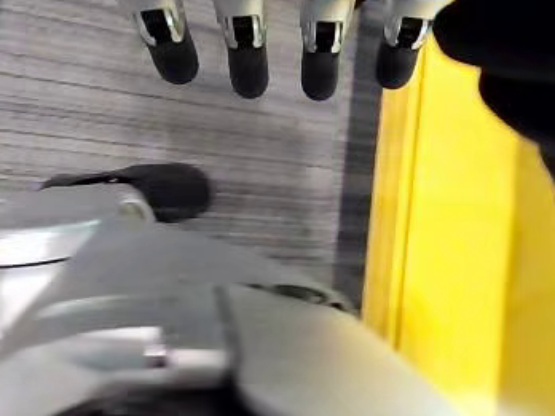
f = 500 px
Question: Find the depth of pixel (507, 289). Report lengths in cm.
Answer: roughly 49.7 cm

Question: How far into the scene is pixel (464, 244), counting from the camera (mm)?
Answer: roughly 473 mm

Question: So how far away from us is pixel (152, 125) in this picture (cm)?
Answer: roughly 54.0 cm

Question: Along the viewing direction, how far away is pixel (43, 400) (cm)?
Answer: roughly 14.7 cm

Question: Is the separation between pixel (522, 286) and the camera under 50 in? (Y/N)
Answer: Y

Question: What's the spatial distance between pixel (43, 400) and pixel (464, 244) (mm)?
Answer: roughly 408 mm

